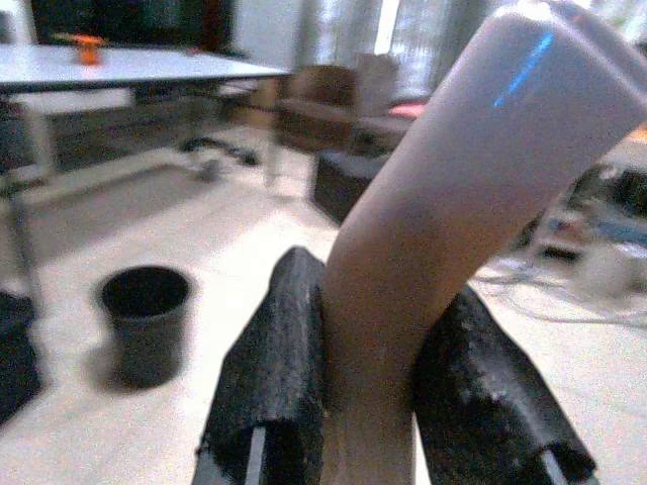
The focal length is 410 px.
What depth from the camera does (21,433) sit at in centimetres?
87.1

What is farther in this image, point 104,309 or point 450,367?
point 104,309

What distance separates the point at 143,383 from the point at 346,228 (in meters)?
1.070

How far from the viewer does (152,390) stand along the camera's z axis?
1002mm

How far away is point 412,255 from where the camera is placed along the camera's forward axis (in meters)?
0.062

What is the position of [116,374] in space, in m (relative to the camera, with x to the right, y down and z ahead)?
(-0.521, 0.339, 1.027)

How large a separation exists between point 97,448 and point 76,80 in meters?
0.879

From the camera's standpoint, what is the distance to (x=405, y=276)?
6.2cm

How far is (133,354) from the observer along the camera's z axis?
92.9cm

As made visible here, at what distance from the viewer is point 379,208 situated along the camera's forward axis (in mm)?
66

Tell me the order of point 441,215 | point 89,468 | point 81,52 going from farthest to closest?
1. point 81,52
2. point 89,468
3. point 441,215

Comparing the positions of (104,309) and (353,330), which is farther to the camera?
(104,309)

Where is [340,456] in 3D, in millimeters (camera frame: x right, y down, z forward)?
(3, 44, 82)

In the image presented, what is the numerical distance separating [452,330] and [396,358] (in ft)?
0.034

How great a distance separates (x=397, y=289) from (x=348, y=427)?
1.28 inches

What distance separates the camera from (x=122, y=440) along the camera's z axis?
2.909ft

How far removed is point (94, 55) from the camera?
1307 mm

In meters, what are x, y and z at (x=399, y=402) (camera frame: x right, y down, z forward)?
(0.014, 0.029, 0.074)

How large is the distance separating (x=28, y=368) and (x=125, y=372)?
0.650 feet

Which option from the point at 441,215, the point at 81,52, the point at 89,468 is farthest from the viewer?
the point at 81,52

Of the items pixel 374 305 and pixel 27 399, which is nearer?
pixel 374 305

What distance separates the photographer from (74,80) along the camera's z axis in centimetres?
103.6
